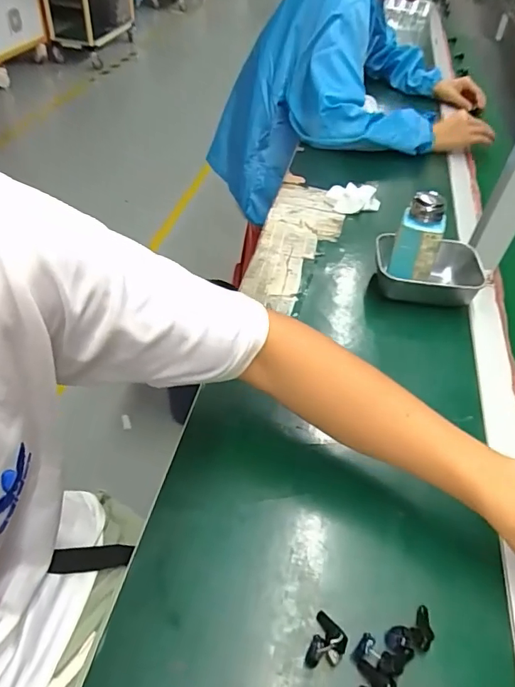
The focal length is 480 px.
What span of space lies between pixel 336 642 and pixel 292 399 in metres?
0.180

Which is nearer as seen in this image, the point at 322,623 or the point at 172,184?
the point at 322,623

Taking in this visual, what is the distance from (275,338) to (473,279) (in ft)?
1.265

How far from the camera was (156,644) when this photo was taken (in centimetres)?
34.4

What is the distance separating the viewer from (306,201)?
0.800 metres

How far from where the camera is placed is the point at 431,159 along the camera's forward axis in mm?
952

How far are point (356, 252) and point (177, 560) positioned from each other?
49.3cm

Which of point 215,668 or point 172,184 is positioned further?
point 172,184

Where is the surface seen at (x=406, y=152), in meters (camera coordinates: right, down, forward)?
(0.290, -0.373, 0.938)

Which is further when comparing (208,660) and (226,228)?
(226,228)

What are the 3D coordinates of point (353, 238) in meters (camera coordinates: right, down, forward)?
(0.147, -0.161, 0.737)

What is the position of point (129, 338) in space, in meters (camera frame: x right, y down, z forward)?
(-0.086, -0.004, 0.324)

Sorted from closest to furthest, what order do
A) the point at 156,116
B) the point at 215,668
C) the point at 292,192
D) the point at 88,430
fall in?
1. the point at 215,668
2. the point at 292,192
3. the point at 88,430
4. the point at 156,116

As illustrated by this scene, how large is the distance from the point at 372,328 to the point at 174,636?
1.413 feet

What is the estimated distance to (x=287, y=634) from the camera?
35.4 centimetres

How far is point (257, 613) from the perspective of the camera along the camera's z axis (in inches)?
14.23

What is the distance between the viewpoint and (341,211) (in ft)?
2.568

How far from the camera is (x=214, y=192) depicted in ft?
5.262

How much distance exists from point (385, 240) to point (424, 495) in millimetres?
357

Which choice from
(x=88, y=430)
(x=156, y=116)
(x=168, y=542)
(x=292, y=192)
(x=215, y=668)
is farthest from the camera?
(x=156, y=116)

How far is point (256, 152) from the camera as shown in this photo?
1.115 metres

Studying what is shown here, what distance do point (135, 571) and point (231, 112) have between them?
1.092 m

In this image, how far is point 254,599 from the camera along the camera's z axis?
36.9 cm
